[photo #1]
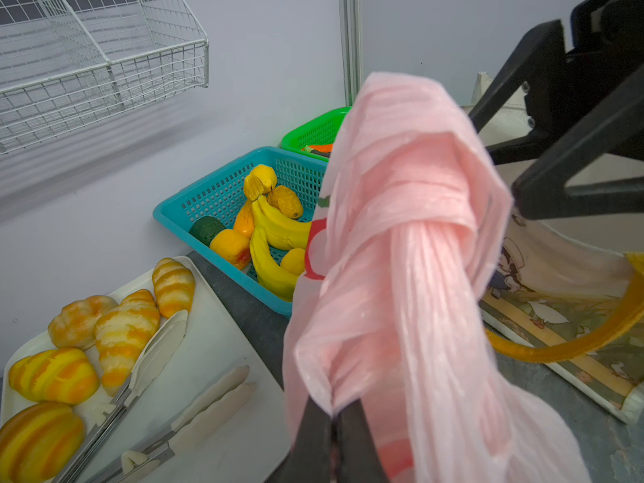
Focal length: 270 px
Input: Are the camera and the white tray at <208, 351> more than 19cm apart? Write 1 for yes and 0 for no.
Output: 1
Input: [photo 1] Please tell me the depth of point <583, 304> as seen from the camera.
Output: 27.8cm
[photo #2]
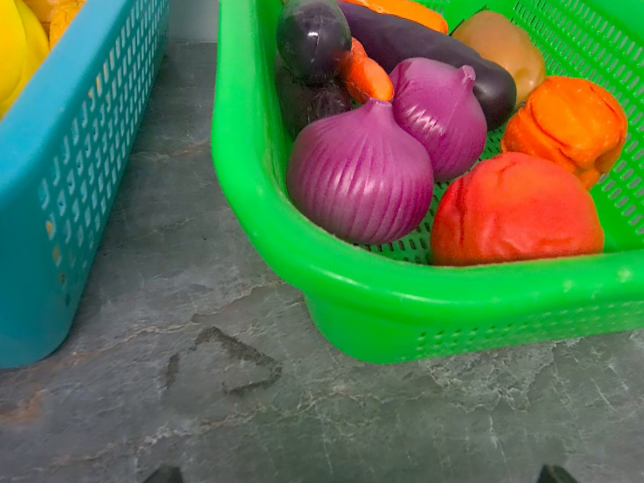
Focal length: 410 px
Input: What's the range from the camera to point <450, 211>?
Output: 18.1cm
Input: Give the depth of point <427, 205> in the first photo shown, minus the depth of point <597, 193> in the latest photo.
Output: -19.6cm
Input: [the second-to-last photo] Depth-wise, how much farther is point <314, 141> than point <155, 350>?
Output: 32.0cm
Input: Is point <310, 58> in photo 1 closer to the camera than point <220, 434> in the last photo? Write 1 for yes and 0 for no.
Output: 0
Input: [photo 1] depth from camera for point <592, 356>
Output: 30.0cm
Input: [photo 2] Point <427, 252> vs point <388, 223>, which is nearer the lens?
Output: point <388, 223>
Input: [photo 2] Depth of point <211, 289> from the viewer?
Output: 20.6cm
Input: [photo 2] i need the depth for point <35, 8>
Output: 27.3cm
